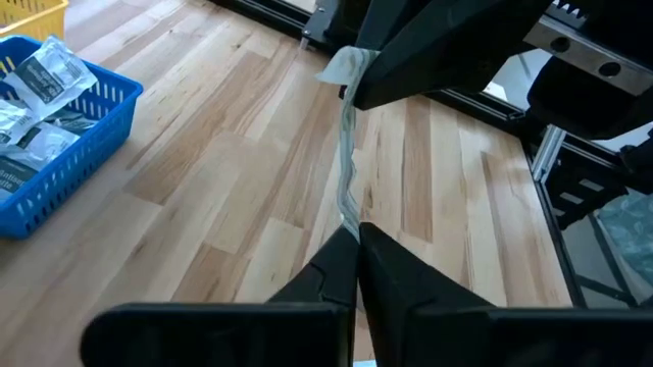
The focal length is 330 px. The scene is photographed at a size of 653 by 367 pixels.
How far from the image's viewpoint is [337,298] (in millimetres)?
61

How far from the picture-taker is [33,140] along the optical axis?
0.773 feet

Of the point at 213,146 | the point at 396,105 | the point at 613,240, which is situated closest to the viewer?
the point at 213,146

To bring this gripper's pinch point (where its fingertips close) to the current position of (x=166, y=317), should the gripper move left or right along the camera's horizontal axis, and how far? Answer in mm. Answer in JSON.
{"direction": "left", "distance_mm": 27}

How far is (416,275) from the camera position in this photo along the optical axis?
0.070 metres

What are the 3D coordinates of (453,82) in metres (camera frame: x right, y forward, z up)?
(0.053, 0.139, 0.044)

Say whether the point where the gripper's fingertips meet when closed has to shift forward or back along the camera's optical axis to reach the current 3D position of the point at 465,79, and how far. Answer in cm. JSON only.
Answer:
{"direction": "forward", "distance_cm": 3.0}

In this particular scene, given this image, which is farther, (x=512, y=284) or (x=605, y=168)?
(x=605, y=168)

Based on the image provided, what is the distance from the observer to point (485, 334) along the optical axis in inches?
1.44

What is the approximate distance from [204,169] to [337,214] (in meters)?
0.141

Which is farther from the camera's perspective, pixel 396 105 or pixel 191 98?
pixel 396 105

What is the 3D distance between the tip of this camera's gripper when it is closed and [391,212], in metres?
0.272

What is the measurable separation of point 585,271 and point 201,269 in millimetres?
2055

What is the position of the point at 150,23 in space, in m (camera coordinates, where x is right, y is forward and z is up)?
(-0.240, 0.440, 0.219)

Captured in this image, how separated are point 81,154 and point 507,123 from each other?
61.0 centimetres

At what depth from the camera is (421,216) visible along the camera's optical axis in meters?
0.387

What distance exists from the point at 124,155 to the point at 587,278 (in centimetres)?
208.1

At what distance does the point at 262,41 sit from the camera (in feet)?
1.667

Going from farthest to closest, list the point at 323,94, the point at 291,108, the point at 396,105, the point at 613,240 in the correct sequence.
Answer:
the point at 613,240 → the point at 396,105 → the point at 323,94 → the point at 291,108

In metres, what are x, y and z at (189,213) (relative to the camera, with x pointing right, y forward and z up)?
(-0.123, 0.291, -0.024)

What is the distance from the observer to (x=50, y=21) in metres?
0.313

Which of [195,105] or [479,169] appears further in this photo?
[479,169]

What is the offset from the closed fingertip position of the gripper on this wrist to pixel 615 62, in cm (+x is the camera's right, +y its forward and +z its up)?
(9.9, 1.5, 6.6)

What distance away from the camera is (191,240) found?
0.278 m

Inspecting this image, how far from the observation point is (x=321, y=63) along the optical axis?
1.728ft

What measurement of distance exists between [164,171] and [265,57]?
0.254 m

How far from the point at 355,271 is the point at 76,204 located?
282 millimetres
